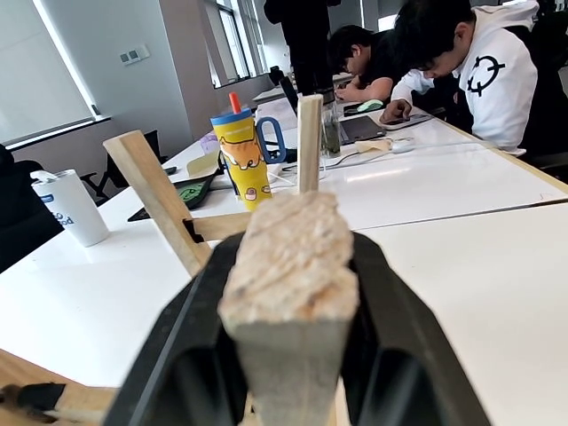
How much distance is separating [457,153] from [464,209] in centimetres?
25.8

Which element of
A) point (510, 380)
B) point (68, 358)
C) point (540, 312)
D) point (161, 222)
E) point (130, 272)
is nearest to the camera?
point (161, 222)

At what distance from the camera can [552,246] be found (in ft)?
1.062

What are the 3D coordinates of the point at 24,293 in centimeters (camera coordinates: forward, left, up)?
(51.8, 51.2, -13.0)

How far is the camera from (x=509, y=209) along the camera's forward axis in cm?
40.7

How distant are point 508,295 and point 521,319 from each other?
1.28 inches

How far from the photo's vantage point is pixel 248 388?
0.232 ft

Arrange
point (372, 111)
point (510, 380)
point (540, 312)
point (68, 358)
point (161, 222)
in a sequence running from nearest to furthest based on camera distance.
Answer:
point (161, 222) < point (510, 380) < point (540, 312) < point (68, 358) < point (372, 111)

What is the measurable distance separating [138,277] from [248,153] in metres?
0.307

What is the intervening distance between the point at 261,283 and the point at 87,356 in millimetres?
403

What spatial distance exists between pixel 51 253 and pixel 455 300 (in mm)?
840

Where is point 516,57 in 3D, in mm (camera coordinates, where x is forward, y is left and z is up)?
(667, -568, 424)

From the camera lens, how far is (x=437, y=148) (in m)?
0.676

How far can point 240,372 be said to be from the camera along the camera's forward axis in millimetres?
66

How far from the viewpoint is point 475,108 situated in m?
0.752

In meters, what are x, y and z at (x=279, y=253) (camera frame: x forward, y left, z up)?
(0.068, 0.003, -0.007)

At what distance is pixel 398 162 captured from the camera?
658 millimetres

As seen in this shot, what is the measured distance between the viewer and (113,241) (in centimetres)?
63.5

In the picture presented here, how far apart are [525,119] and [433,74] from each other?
0.280 m

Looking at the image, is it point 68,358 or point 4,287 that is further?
point 4,287

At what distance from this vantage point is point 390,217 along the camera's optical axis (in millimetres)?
456

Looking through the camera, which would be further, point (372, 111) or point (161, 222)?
point (372, 111)
